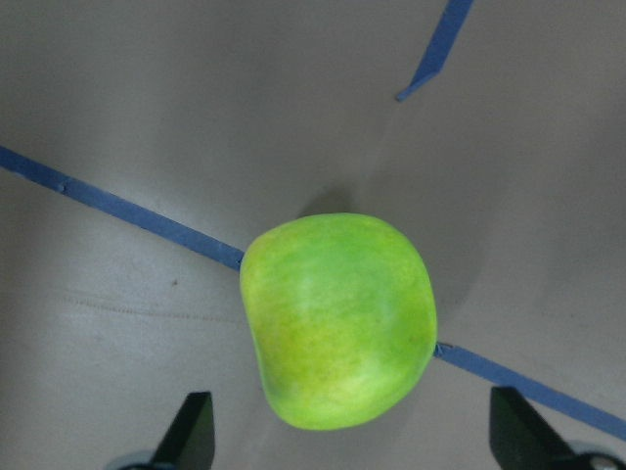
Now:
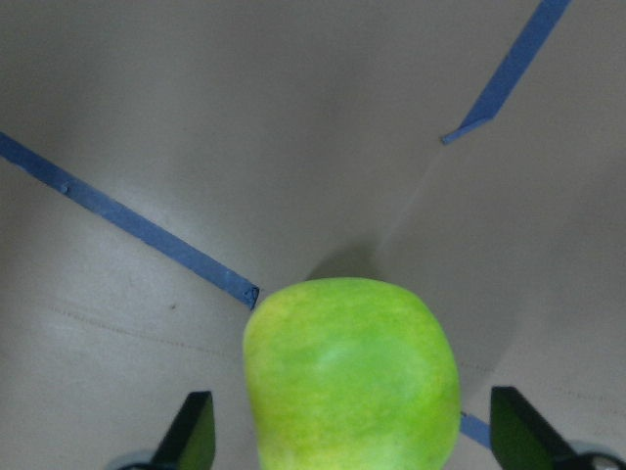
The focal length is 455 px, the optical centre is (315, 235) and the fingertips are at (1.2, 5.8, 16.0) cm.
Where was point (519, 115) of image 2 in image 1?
[463, 66]
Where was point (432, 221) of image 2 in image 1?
[398, 172]
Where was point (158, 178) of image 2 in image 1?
[145, 167]
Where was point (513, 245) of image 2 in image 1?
[472, 185]
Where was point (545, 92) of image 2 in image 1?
[483, 42]
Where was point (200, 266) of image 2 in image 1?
[194, 243]
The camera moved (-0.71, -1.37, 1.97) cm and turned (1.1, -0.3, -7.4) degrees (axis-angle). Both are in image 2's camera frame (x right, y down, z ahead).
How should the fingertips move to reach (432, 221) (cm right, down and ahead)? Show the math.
Same point in image 1: (398, 172)
Lens distortion: small
Corrected for the turn = (398, 172) rotated by (-1.1, 0.3, 7.4) degrees = (407, 192)
Parallax in y = 192 - 221 = -29 px
Pixels from centre = 192 - 235 = -43 px
Depth = (focal length · move down - pixels from centre · move ahead) / parallax = (455 · (-1.37) - (-43) · 1.97) / (-29) = (-623.35 - (-84.71)) / (-29) = -538.64 / (-29) = 18.6 cm
Right of the camera = (x - centre x) · depth / focal length = (432 - 315) · 18.6 / 455 = 4.8 cm
Down from the camera = (y - centre y) · depth / focal length = (221 - 235) · 18.6 / 455 = -0.6 cm
From the fingertips = (right, down, depth) - fingertips = (4.8, -0.6, 18.6) - (1.2, 5.8, 16.0) = (3.6, -6.4, 2.6) cm
Between the fingers? no
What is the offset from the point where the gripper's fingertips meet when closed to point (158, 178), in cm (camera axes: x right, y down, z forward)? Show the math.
Same point in image 1: (145, 167)
Lens distortion: small
Corrected for the turn = (145, 167) rotated by (-1.1, 0.3, 7.4) degrees = (158, 155)
Parallax in y = 155 - 178 = -23 px
Pixels from centre = 155 - 235 = -80 px
Depth = (focal length · move down - pixels from centre · move ahead) / parallax = (455 · (-1.37) - (-80) · 1.97) / (-23) = (-623.35 - (-157.6)) / (-23) = -465.75 / (-23) = 20.2 cm
Right of the camera = (x - centre x) · depth / focal length = (158 - 315) · 20.2 / 455 = -7.0 cm
Down from the camera = (y - centre y) · depth / focal length = (178 - 235) · 20.2 / 455 = -2.5 cm
From the fingertips = (right, down, depth) - fingertips = (-7.0, -2.5, 20.2) - (1.2, 5.8, 16.0) = (-8.2, -8.3, 4.2) cm
Between the fingers? no
